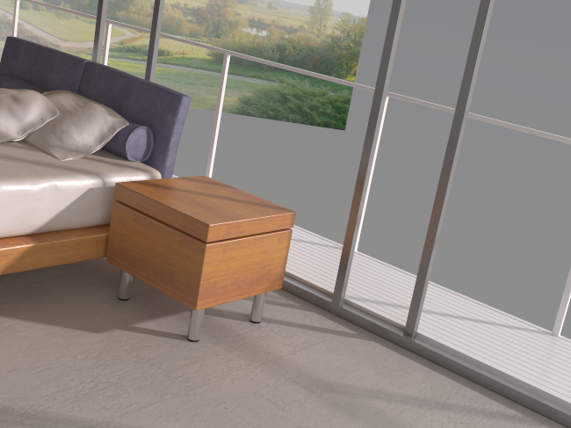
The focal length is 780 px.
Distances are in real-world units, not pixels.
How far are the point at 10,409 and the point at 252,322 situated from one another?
4.27ft

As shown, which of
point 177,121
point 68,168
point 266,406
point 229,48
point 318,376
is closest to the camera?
point 266,406

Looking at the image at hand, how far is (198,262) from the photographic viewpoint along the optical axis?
3273 mm

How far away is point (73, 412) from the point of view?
275cm

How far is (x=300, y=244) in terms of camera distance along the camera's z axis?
4.79 meters

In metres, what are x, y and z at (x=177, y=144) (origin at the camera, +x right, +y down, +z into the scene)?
(-0.56, -0.36, 4.05)

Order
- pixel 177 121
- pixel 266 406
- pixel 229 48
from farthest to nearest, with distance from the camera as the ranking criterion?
pixel 229 48 > pixel 177 121 > pixel 266 406

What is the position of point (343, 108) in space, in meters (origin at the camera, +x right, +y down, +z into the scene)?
(1.85, -3.40, 24.98)

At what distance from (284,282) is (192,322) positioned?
2.93 ft

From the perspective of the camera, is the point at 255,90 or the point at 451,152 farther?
the point at 255,90

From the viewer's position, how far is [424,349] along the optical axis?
367 cm

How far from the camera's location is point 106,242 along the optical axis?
3698 millimetres

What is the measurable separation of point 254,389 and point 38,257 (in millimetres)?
1126

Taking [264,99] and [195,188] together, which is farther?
[264,99]

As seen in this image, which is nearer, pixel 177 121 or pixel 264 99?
pixel 177 121

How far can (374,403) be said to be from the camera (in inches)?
125

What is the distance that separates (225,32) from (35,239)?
69.0 ft

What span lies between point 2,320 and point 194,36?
69.3 feet

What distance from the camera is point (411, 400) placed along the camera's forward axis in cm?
326

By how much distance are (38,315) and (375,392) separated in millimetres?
1496

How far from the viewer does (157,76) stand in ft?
77.9

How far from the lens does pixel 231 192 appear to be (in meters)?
3.76

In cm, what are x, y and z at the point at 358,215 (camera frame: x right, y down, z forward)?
(36, 1, 385)
